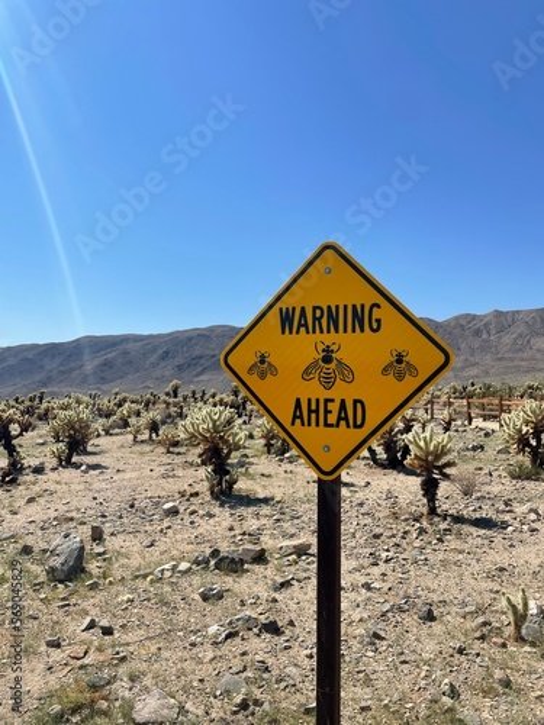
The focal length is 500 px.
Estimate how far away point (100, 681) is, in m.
4.465
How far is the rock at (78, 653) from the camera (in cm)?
498.0
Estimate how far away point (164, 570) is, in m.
6.848
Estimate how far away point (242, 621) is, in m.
5.434
